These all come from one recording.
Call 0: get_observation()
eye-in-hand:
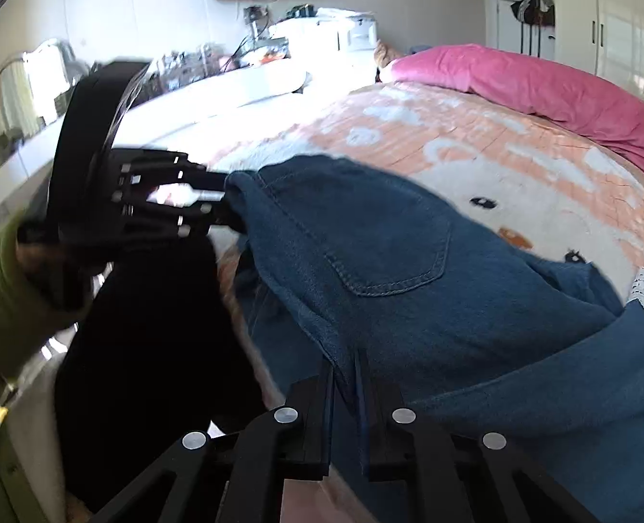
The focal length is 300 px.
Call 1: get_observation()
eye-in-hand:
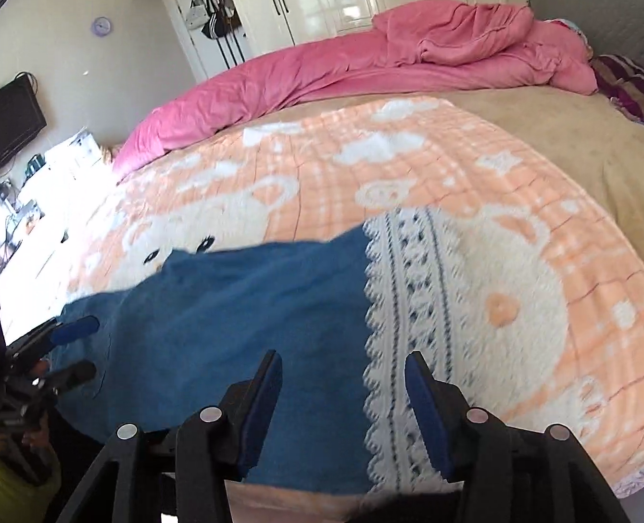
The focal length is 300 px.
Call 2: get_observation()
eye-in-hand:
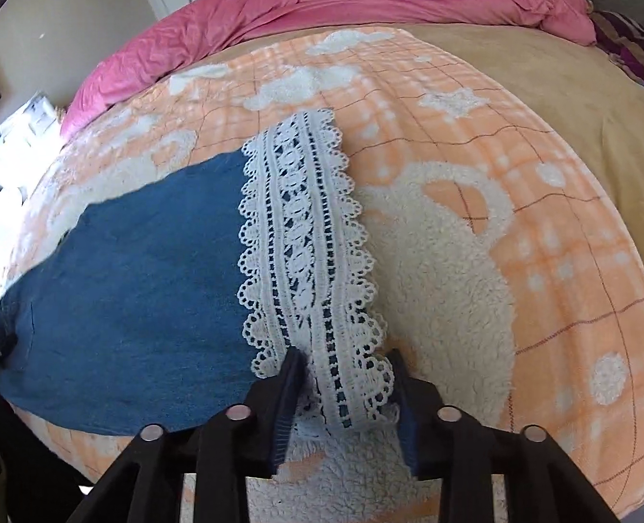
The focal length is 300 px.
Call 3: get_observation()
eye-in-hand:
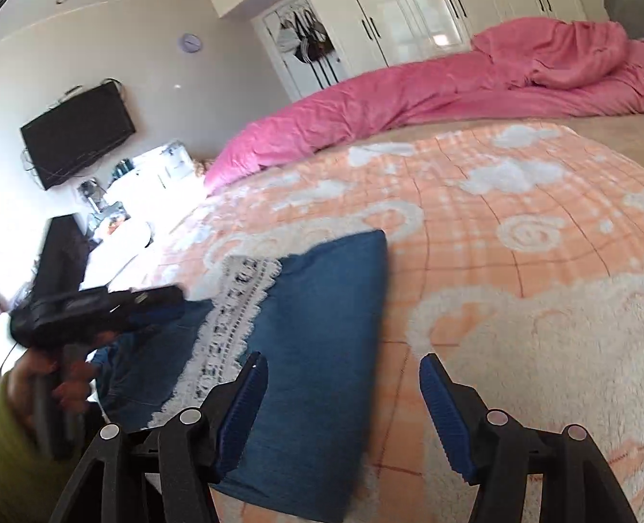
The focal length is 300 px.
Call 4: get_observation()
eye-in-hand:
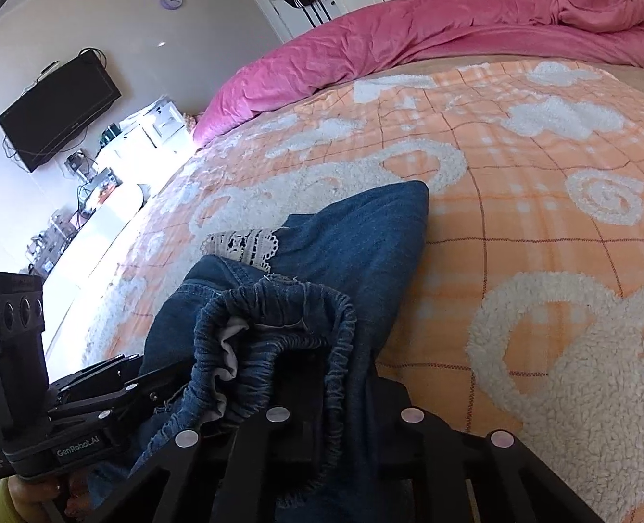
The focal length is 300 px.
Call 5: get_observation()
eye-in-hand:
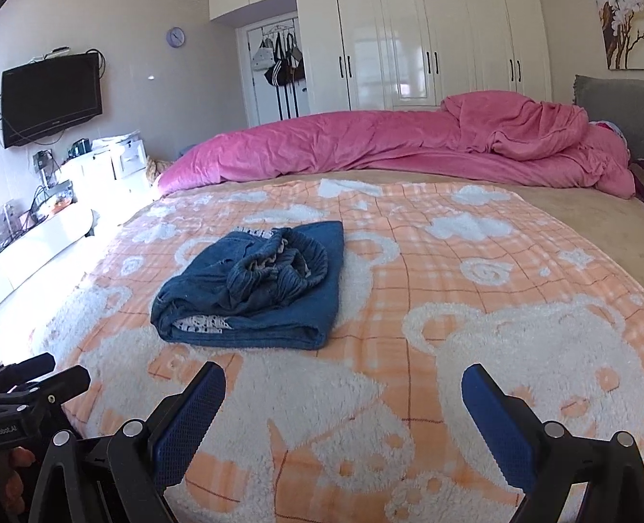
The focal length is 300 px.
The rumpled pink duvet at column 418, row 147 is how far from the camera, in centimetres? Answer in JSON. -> {"estimate_cm": 79.7}
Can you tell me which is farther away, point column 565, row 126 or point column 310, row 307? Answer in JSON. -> {"estimate": "point column 565, row 126"}
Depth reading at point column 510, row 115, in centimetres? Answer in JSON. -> {"estimate_cm": 70.1}
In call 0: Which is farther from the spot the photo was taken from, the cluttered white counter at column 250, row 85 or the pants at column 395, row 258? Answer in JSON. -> {"estimate": "cluttered white counter"}
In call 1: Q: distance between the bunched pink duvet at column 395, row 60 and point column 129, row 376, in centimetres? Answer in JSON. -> {"estimate_cm": 87.1}
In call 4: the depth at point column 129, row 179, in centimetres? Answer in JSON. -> {"estimate_cm": 131.8}
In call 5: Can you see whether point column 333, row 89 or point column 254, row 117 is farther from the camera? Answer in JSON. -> {"estimate": "point column 254, row 117"}
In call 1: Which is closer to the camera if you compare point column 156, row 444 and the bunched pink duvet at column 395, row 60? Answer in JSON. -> {"estimate": "point column 156, row 444"}
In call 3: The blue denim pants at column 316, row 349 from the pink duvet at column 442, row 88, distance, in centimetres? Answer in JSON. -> {"estimate_cm": 75.9}
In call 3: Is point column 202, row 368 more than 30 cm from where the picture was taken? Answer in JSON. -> {"estimate": false}
